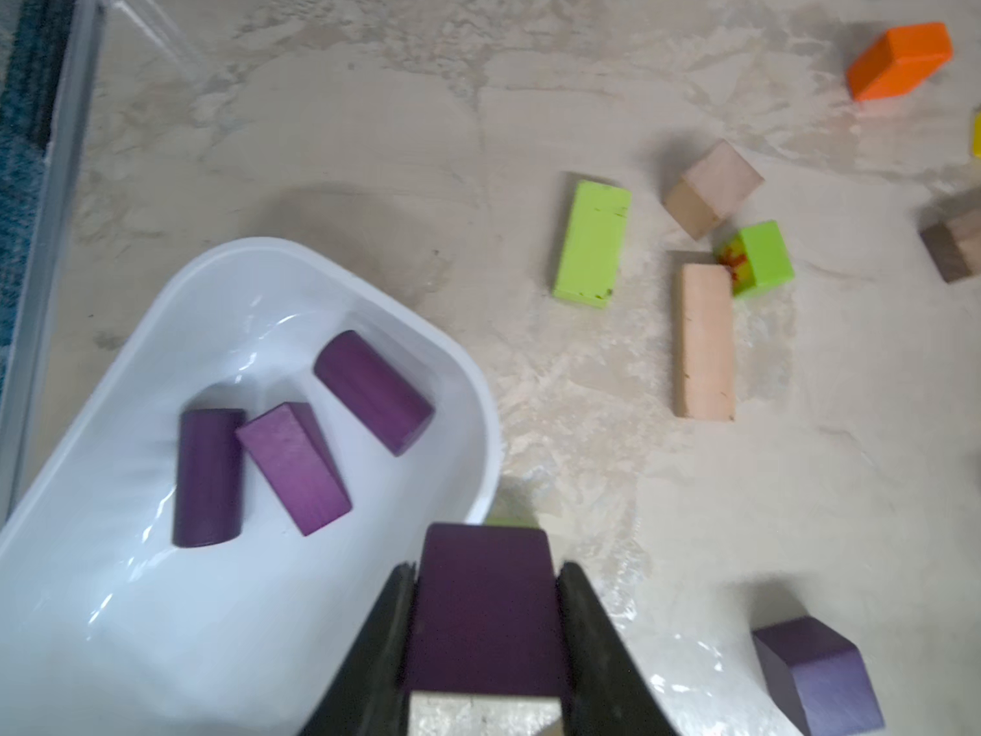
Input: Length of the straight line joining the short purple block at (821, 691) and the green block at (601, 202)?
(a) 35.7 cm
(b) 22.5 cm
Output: b
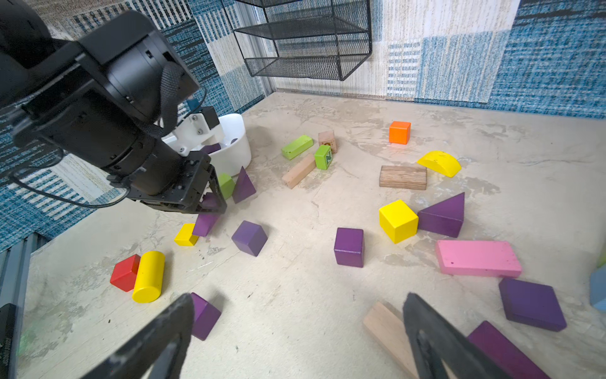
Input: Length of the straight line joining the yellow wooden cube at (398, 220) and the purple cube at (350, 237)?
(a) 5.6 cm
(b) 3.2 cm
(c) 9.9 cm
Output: a
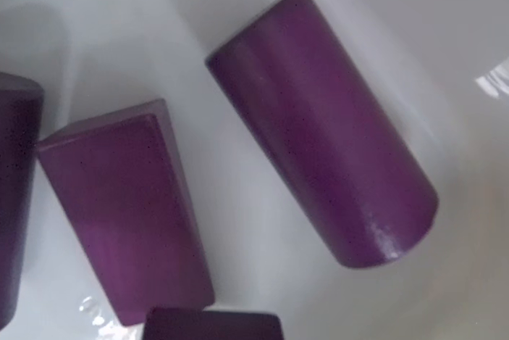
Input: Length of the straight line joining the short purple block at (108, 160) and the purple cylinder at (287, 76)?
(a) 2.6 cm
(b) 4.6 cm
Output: b
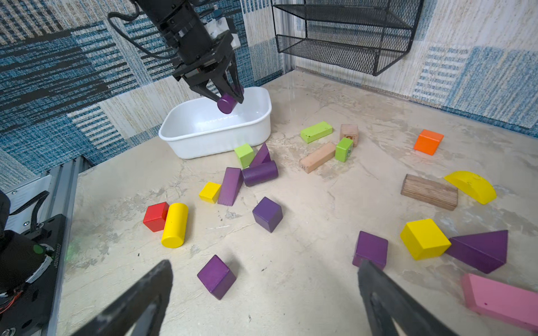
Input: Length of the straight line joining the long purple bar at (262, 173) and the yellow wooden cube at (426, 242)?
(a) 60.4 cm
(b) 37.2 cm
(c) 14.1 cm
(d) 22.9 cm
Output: d
